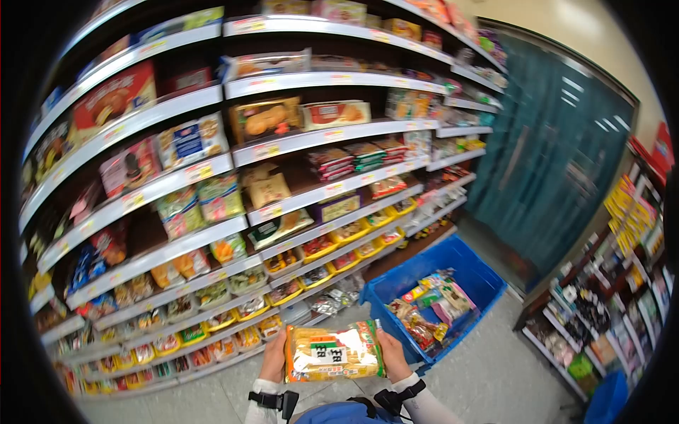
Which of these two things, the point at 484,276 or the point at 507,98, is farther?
the point at 507,98

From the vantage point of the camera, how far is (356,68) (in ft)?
1.990

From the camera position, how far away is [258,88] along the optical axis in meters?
0.401

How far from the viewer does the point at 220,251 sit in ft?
1.893

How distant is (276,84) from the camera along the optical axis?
1.389ft

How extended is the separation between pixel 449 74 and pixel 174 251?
1.453 m

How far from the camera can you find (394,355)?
1.226 ft

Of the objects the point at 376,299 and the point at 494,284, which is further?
the point at 494,284

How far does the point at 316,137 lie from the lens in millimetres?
594

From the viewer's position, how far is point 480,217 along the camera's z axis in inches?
67.62

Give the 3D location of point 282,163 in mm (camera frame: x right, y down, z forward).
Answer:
(-261, -218, 796)

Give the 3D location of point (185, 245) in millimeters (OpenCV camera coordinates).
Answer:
(-465, 74, 483)

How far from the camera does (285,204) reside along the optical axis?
0.653 metres

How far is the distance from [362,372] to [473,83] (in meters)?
1.497

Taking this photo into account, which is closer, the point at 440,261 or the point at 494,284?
the point at 494,284

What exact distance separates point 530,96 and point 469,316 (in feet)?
5.207

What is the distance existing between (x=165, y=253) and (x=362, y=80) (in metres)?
0.763

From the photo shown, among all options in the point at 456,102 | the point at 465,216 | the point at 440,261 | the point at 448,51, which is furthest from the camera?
the point at 465,216

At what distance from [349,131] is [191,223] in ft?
1.767

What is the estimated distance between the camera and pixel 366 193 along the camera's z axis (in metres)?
0.926

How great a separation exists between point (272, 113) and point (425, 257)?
2.862ft

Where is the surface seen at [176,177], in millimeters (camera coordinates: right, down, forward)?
(-407, -99, 384)

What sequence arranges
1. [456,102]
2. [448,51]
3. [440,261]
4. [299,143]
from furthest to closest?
[440,261], [456,102], [448,51], [299,143]
